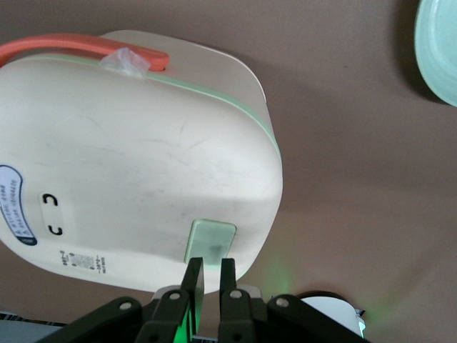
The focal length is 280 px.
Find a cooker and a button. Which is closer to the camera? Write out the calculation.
Cooker: at (136, 158), depth ≈ 13.7 cm
Button: at (210, 241), depth ≈ 16.6 cm
Compare the depths: 13.7 < 16.6
Answer: cooker
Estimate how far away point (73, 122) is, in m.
0.130
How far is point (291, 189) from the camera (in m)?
0.374
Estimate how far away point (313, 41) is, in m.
0.269
